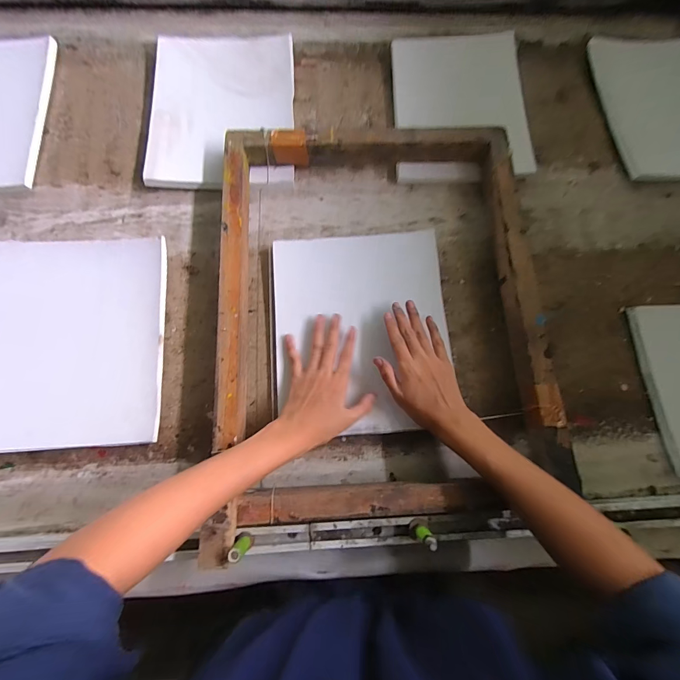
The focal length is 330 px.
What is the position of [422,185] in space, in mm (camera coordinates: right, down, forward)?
(127, -238, 514)

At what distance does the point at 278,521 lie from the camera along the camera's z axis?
1.155ft

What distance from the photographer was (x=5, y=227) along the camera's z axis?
47.4cm

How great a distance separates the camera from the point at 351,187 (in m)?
0.510

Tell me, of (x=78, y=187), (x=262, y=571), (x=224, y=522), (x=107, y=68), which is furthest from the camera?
(x=107, y=68)

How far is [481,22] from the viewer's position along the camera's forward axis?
601 millimetres

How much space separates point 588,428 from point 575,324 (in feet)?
0.457

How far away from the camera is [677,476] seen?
0.404 metres

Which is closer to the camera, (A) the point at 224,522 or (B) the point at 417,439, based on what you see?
(A) the point at 224,522

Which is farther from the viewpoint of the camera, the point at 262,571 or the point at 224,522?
the point at 262,571

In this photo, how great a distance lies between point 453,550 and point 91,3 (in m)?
1.017

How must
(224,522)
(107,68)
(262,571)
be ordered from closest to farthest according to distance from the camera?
(224,522) < (262,571) < (107,68)

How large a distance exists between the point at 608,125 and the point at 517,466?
59.4 centimetres

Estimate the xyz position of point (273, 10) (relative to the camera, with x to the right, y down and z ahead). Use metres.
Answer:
(-0.117, -0.580, 0.587)

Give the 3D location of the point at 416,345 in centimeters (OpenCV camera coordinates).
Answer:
(9.2, 0.7, 40.1)

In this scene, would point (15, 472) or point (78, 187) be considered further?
point (78, 187)

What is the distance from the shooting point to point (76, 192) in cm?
49.1

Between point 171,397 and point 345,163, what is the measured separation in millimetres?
422

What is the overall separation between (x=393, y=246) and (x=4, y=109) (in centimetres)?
61.9

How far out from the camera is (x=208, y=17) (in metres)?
0.585

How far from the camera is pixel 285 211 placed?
49.7 cm

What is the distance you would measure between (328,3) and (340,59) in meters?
0.111

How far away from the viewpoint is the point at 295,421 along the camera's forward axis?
0.367 m
